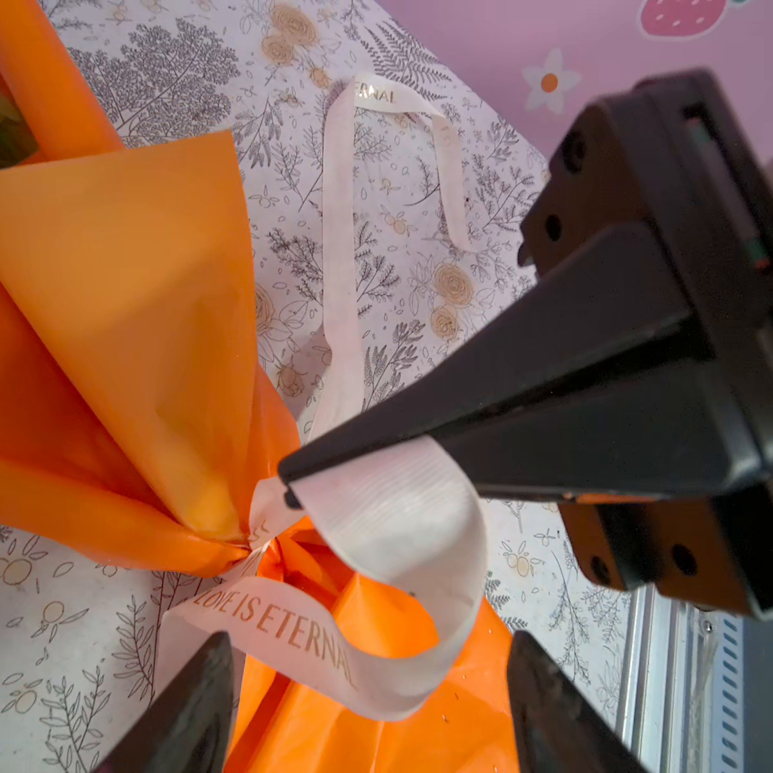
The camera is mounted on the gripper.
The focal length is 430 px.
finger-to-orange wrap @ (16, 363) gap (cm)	19.0
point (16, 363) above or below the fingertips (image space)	above
